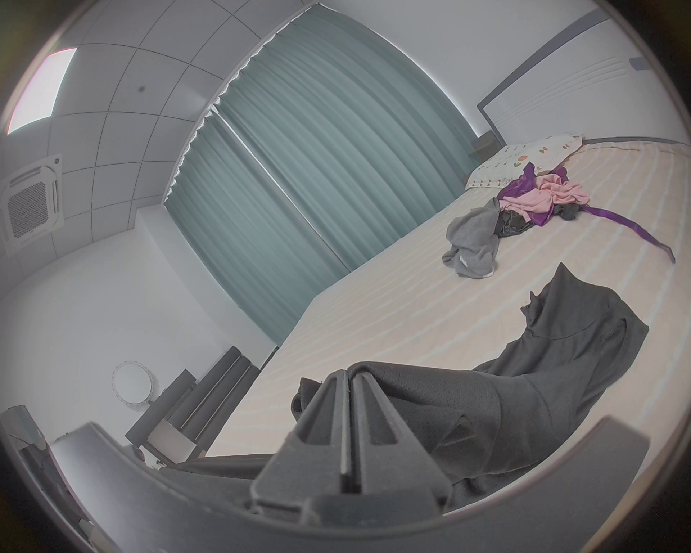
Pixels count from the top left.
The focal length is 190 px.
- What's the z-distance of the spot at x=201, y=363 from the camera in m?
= 1.87
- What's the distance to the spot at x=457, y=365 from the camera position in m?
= 0.28
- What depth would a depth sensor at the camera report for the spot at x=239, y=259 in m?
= 2.10
